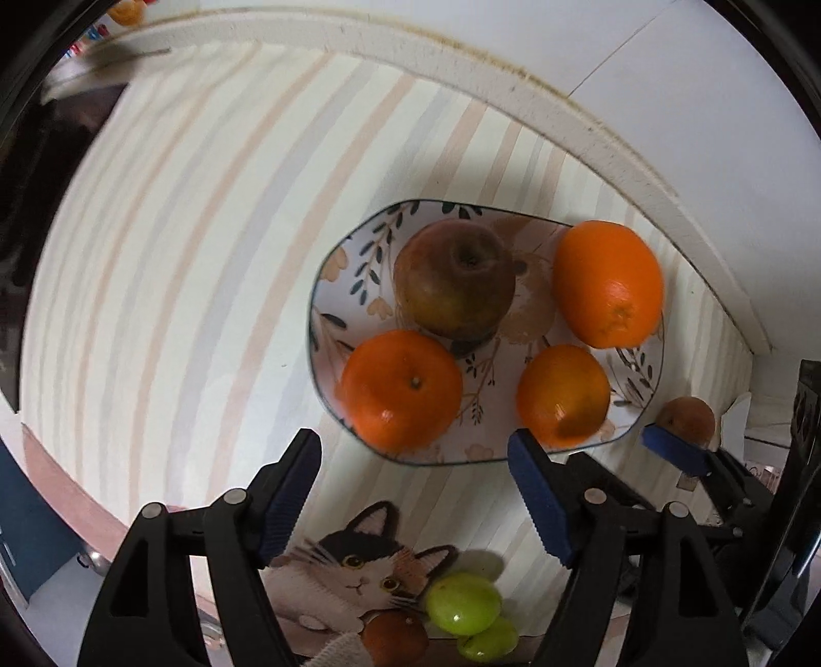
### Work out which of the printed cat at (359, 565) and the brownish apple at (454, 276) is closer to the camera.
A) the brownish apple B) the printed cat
A

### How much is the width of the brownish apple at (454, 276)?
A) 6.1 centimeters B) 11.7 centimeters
A

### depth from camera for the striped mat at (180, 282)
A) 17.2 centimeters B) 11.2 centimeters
A

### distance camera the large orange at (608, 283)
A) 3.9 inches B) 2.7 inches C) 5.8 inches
C

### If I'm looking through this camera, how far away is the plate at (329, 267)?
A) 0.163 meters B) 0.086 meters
A

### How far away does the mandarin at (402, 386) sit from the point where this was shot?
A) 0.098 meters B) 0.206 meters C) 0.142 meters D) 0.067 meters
C

